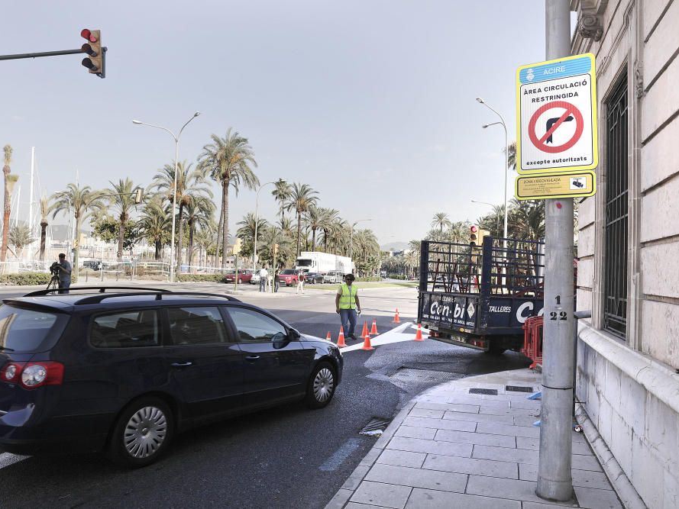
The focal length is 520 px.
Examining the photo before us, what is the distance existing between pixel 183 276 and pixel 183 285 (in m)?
6.13

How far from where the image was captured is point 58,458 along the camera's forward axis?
4.77 metres

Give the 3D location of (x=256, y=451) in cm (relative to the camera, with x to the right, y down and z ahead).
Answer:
(-80, 190, 507)

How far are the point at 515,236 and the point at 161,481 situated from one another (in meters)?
41.5

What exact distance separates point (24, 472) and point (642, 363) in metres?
4.96

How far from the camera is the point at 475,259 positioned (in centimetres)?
1282

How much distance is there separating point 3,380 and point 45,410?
0.44 metres

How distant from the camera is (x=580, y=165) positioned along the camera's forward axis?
3.55 m

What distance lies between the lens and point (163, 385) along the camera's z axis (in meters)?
4.74

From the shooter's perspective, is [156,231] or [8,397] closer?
[8,397]

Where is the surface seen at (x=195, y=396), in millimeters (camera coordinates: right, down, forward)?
(-1365, 1353, 5022)

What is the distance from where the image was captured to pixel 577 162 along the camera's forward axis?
3.56 m

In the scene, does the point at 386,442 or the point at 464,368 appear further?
the point at 464,368

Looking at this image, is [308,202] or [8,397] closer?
[8,397]

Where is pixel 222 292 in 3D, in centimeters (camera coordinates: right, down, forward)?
(-659, 216, 2976)

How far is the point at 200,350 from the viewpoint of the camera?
515 centimetres

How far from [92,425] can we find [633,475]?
416cm

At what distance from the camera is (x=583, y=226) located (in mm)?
6781

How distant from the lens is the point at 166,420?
188 inches

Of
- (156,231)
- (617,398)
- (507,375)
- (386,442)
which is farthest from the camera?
(156,231)

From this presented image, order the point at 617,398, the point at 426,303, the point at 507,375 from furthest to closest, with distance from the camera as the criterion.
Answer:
the point at 426,303 → the point at 507,375 → the point at 617,398

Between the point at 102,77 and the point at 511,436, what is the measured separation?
468 inches

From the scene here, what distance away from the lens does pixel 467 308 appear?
32.5 ft
